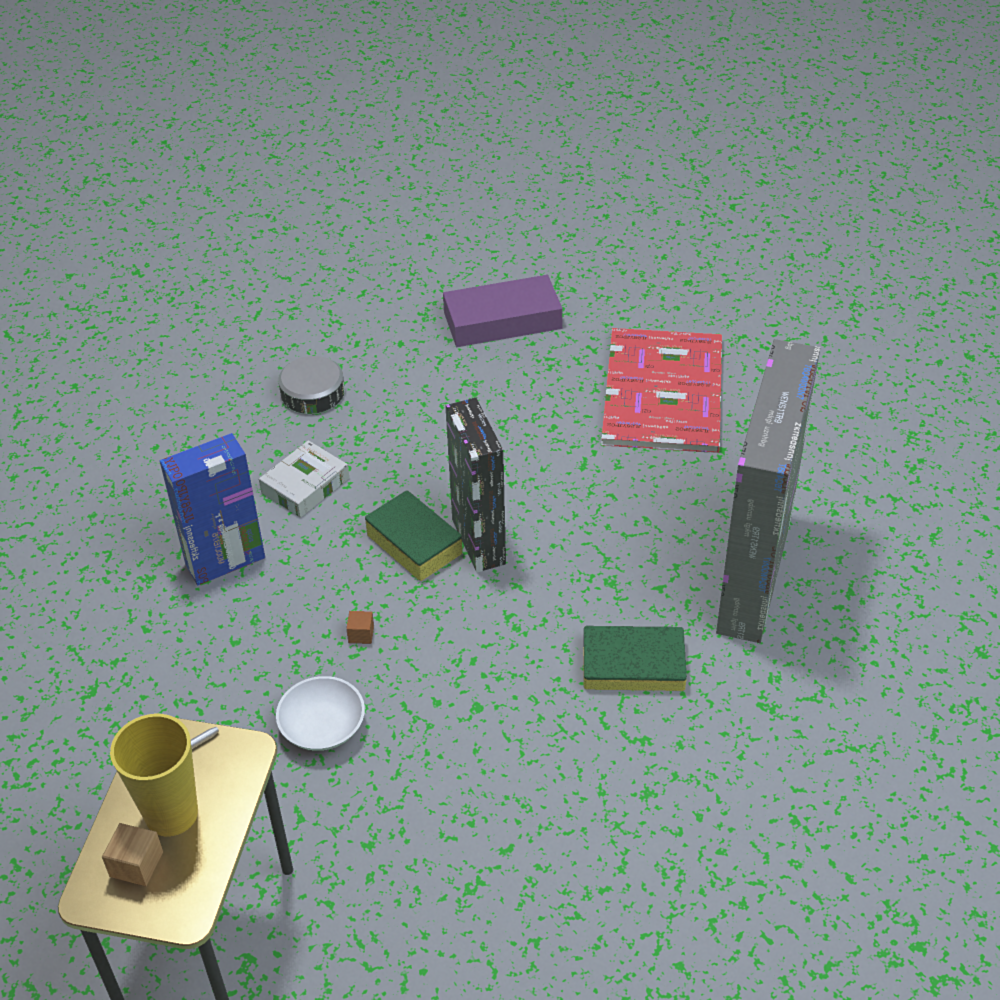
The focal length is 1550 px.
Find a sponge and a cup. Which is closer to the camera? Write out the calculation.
Sponge: pixel (634, 658), depth: about 171.9 cm
Cup: pixel (153, 756), depth: about 135.4 cm
Depths: 135.4 < 171.9
Closer to the camera: cup
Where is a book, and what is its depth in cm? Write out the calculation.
Pixel: (663, 391)
Opposite edges: (607, 386), (720, 393)
Size in the image = sqrt((720 - 607)^2 + (393 - 386)^2) = 113 px
Actual size: about 14.9 cm
Distance from the camera = focal length * actual size / size in the image = 1550 * 14.9 / 113 = 204.4 cm
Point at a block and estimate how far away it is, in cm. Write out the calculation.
Pixel: (132, 854)
Opposite edges: (125, 880), (138, 828)
Size in the image = sqrt((138 - 125)^2 + (880 - 828)^2) = 54 px
Actual size: about 4.4 cm
Distance from the camera = focal length * actual size / size in the image = 1550 * 4.4 / 54 = 126.3 cm
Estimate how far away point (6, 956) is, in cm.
151.2
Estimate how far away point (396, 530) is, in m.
1.847
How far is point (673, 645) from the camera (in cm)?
173.1
